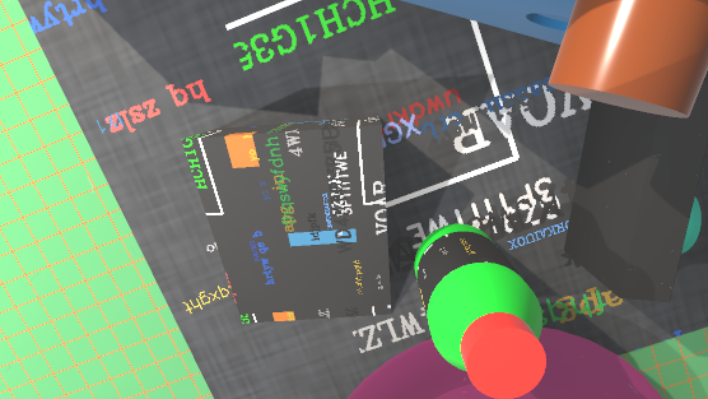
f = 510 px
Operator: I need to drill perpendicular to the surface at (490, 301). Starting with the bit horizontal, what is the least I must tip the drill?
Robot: 29°
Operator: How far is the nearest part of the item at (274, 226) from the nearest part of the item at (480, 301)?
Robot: 0.015 meters
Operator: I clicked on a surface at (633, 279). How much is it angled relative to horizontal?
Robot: 0°
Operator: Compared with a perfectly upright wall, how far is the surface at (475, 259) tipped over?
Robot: 0°
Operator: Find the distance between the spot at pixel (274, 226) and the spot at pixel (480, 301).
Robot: 0.110 meters
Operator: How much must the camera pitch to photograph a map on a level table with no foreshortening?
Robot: 13°
